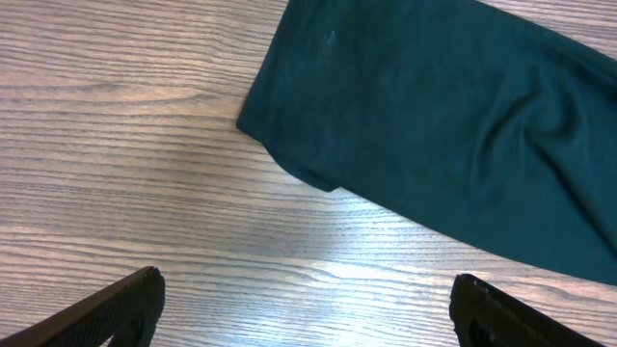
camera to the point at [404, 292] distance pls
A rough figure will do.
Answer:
Somewhere near 26 centimeters.
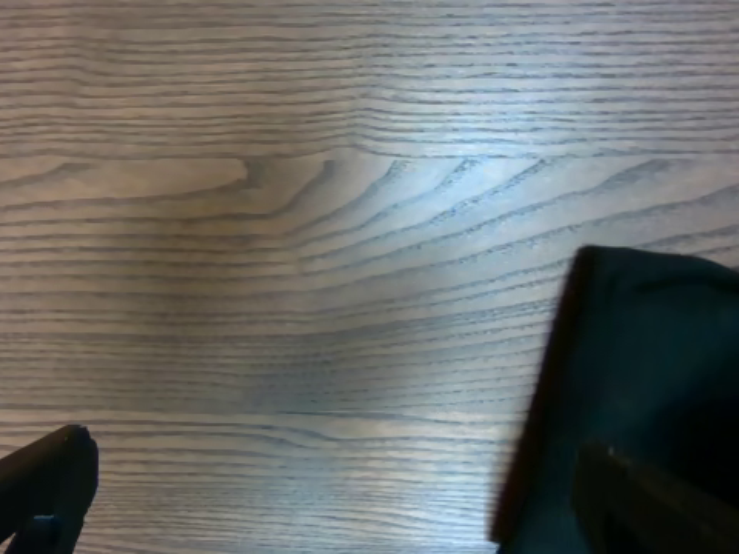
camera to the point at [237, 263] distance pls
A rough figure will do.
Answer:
Somewhere near 23 centimeters.
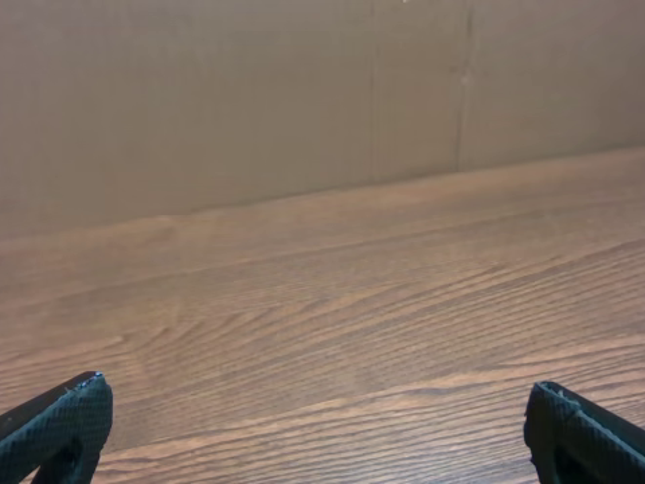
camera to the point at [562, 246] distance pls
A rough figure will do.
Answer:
Somewhere near 47 centimeters.
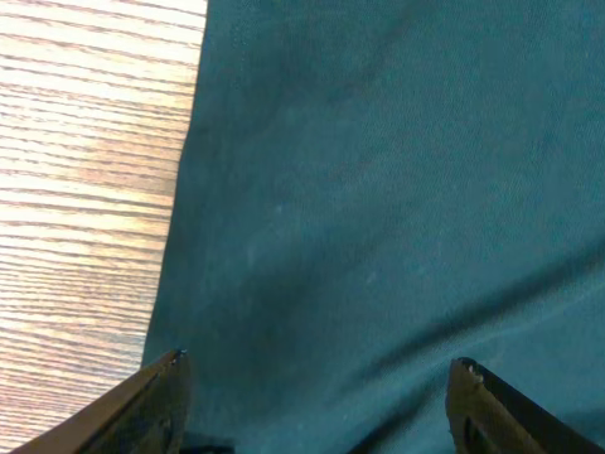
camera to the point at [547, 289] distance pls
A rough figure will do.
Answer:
Somewhere near 20 centimeters.
